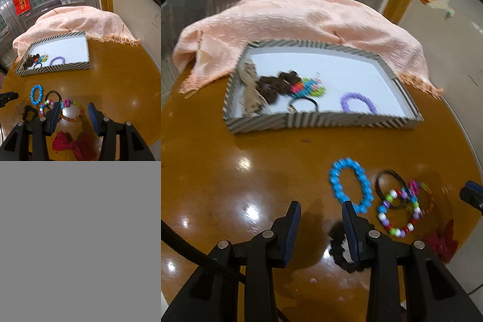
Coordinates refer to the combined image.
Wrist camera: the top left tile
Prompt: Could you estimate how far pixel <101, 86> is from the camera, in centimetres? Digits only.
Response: 21.6

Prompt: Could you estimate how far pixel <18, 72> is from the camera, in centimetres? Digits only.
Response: 25.8

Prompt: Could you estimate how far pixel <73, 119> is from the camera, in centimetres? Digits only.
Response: 17.6

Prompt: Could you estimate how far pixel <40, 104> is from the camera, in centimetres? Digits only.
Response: 20.8

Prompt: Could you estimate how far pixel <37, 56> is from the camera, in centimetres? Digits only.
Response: 30.8

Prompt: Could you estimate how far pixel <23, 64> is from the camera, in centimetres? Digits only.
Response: 27.9

